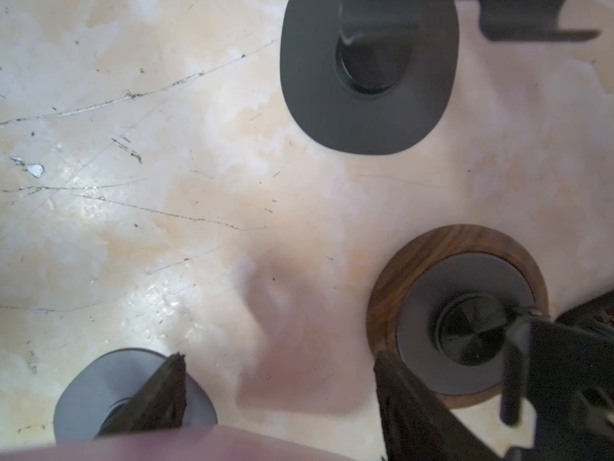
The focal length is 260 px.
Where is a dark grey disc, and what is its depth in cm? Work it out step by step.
Pixel: (447, 293)
Endpoints: (405, 297), (496, 337)
Size in pixels = √((496 − 405)² + (337 − 297)²) = 99 px
True size ≈ 4.5 cm
Distance from the camera = focal length × true size ÷ size in pixels = 260 × 4.5 ÷ 99 = 11.8 cm
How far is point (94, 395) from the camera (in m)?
0.136
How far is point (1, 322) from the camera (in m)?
0.132
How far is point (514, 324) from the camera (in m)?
0.073
